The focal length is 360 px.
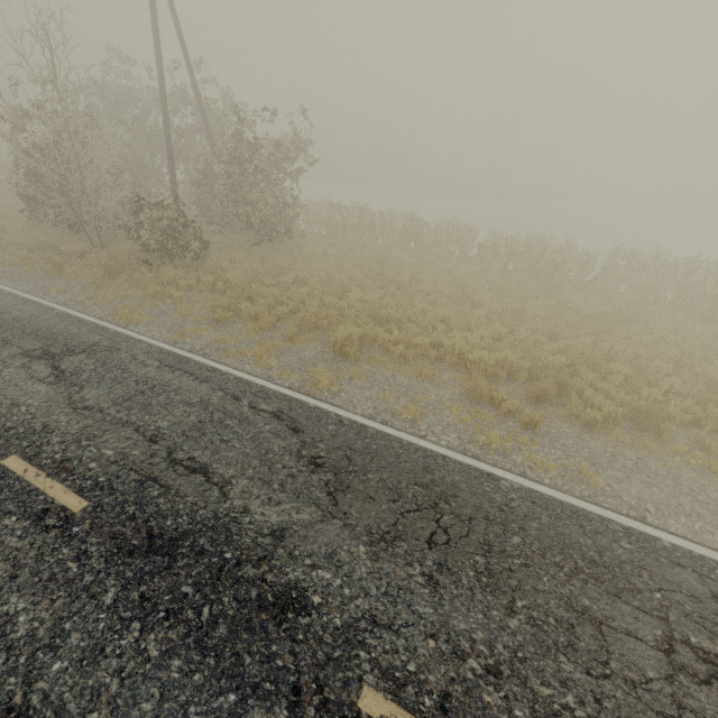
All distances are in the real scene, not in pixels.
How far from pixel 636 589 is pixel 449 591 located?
237cm

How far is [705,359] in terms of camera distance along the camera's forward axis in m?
10.4

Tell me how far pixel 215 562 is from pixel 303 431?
8.23ft

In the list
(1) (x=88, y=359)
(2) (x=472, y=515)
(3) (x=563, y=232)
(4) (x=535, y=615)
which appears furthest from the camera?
(3) (x=563, y=232)

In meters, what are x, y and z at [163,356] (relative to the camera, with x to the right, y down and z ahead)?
(-4.47, -0.06, 8.20)

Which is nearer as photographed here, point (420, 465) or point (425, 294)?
point (420, 465)

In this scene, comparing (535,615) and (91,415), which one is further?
(91,415)

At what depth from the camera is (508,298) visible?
44.2ft

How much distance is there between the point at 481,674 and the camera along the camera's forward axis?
3535 mm

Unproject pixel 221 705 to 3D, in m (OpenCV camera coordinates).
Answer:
(-1.23, 3.10, 3.21)

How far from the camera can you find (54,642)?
11.5 feet

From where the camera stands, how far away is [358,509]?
16.6 ft

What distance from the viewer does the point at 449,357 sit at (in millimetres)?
9188

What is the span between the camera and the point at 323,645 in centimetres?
364

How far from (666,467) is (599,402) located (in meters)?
1.64

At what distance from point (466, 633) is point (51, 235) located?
783 inches

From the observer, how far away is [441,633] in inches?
150

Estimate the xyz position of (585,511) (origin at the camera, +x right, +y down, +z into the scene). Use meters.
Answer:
(3.41, 2.30, 5.42)

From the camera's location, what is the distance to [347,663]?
353 centimetres

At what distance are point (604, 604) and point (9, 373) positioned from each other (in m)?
10.6

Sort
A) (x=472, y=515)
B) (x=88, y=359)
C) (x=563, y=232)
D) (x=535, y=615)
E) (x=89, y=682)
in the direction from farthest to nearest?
1. (x=563, y=232)
2. (x=88, y=359)
3. (x=472, y=515)
4. (x=535, y=615)
5. (x=89, y=682)

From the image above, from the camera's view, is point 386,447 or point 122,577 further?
point 386,447
